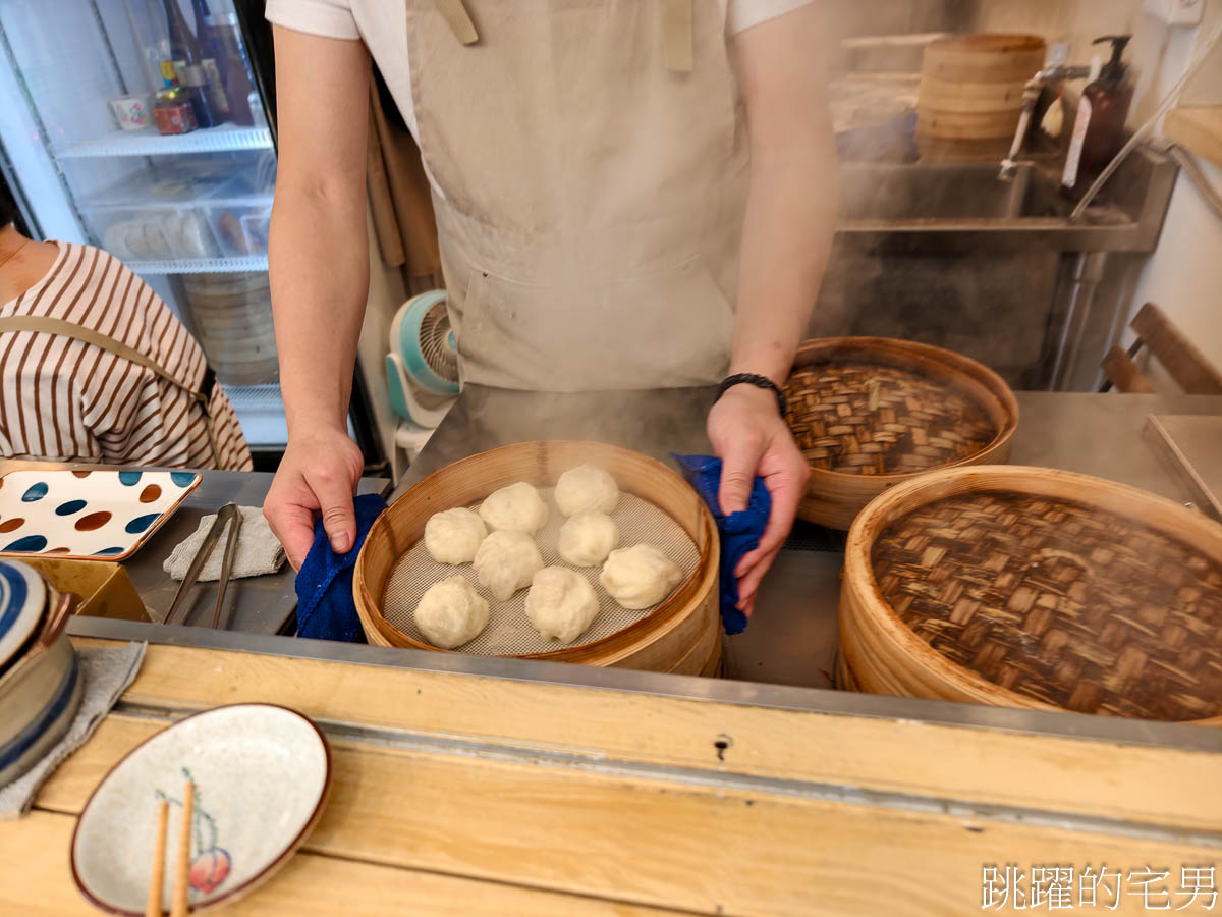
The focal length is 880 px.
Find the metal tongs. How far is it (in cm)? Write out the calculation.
Position in the image: (203, 556)
Opposite edges: (181, 623), (236, 505)
Span in the image = sqrt((236 - 181)^2 + (623 - 505)^2) = 130 px
True span: about 11.4 cm
Distance from the camera = focal length * true span / span in the image = 880 * 11.4 / 130 = 77.2 cm
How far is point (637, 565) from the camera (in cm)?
66.1
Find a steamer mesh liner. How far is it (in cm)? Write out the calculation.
Position in the image: (513, 610)
Opposite edges: (384, 617), (695, 546)
Span in the image = sqrt((695 - 384)^2 + (617 - 546)^2) = 319 px
True span: about 25.1 cm
Distance from the camera = focal length * true span / span in the image = 880 * 25.1 / 319 = 69.2 cm
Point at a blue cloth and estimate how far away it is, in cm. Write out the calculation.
Position in the image: (728, 528)
Opposite edges: (713, 456), (745, 629)
Span in the image = sqrt((745 - 713)^2 + (629 - 456)^2) = 176 px
True span: about 12.8 cm
Distance from the camera = focal length * true span / span in the image = 880 * 12.8 / 176 = 64.0 cm
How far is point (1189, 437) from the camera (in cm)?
78.5
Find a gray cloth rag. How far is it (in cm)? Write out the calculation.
Position in the image: (244, 556)
Opposite edges: (161, 564), (279, 540)
Span in the image = sqrt((279 - 161)^2 + (564 - 540)^2) = 120 px
True span: about 10.6 cm
Distance from the camera = focal length * true span / span in the image = 880 * 10.6 / 120 = 77.7 cm
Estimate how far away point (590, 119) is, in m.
0.872
